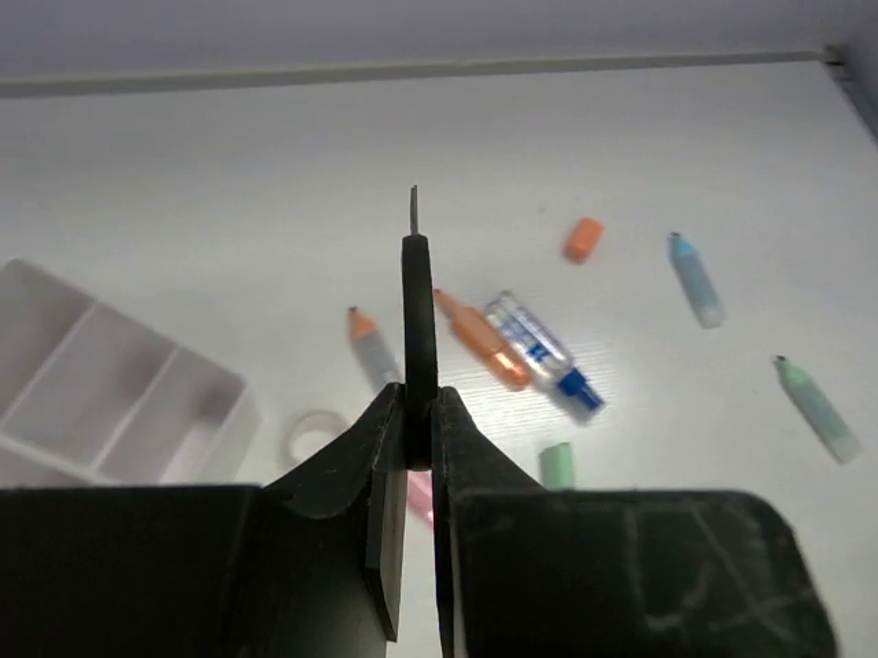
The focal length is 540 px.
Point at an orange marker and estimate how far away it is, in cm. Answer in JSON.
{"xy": [483, 343], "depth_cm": 46.5}
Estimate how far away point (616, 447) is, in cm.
45.3
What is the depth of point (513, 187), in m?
0.553
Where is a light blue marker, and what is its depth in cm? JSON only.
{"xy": [696, 278], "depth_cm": 52.4}
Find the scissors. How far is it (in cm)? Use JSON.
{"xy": [419, 313], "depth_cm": 13.9}
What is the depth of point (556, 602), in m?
0.030
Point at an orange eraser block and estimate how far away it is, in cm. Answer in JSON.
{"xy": [583, 239], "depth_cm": 51.9}
